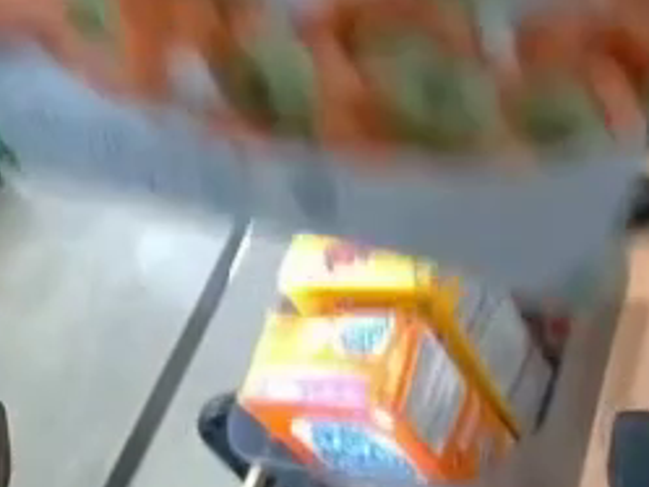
Compute the depth of the spot at [100, 451] in camera coordinates. Tell me briefly.
The spot at [100, 451] lies at roughly 1.88 m from the camera.
Compute the depth of the spot at [340, 376] in camera coordinates. Tell me briefly.
The spot at [340, 376] lies at roughly 0.31 m from the camera.
Compute the depth of the spot at [27, 253] in camera coordinates. Tell me briefly.
The spot at [27, 253] lies at roughly 2.75 m from the camera.
Compute the depth of the spot at [110, 355] in camera coordinates. Tell me briefly.
The spot at [110, 355] lies at roughly 2.12 m from the camera.
Compute the depth of the spot at [3, 259] in camera coordinates. Tell me briefly.
The spot at [3, 259] lies at roughly 2.80 m from the camera.
Compute the depth of the spot at [50, 363] in camera coordinates. Tell me briefly.
The spot at [50, 363] lies at roughly 2.24 m from the camera.
Looking at this photo, what's the depth of the spot at [235, 483]? Tell me briefly.
The z-distance from the camera to the spot at [235, 483] is 1.63 m.
Could you tell me how far apart the spot at [110, 355] and the spot at [100, 451] really are? Tell me briefly.
The straight-line distance between the spot at [110, 355] and the spot at [100, 451] is 0.31 m.
